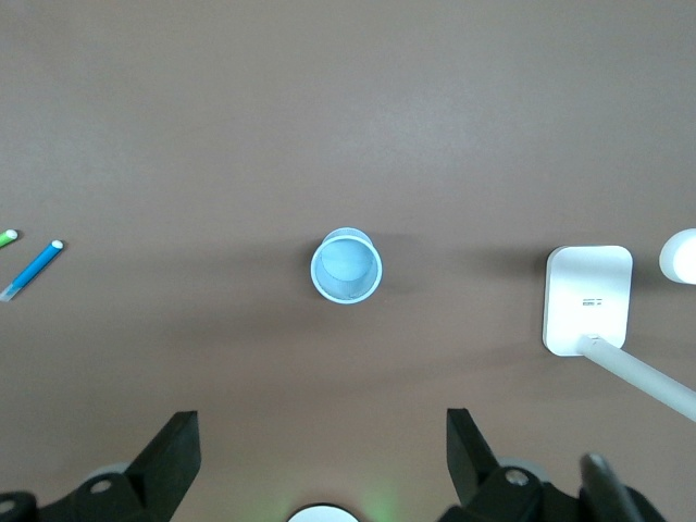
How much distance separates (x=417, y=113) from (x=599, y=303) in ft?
1.27

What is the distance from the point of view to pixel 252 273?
63.7 cm

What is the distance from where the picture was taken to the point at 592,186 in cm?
60.6

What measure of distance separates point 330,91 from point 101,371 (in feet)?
1.84

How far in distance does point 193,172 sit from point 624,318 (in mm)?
673

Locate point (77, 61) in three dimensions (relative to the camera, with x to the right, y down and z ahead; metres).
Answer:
(-0.382, -0.282, 0.584)

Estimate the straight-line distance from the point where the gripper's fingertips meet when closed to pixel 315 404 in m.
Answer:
0.54

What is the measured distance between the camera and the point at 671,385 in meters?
0.45

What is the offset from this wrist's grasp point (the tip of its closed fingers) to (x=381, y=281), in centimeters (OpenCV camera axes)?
(5.7, -3.2, 47.3)

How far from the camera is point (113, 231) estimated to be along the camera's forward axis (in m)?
0.63

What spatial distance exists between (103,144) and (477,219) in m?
0.56

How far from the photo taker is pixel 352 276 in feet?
2.06

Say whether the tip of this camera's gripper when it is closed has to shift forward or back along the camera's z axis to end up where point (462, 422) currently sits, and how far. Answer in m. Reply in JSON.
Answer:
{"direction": "back", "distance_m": 0.029}

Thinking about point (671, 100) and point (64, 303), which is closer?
point (671, 100)

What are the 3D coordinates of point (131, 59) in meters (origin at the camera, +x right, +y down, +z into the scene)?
(-0.307, -0.285, 0.583)

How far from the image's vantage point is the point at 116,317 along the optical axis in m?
0.65

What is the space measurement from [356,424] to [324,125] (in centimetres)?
46.7

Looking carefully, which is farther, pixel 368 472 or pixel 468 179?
pixel 368 472

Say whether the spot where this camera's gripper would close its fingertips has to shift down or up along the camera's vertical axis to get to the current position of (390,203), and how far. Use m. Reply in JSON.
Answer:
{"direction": "up", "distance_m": 0.146}

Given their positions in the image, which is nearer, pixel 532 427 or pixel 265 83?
pixel 265 83

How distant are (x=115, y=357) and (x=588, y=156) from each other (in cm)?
77.9

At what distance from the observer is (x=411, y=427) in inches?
26.80

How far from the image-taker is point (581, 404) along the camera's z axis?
2.194 ft

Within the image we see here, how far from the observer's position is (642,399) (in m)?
0.67

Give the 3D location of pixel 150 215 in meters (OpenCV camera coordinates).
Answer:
(-0.297, -0.070, 0.623)
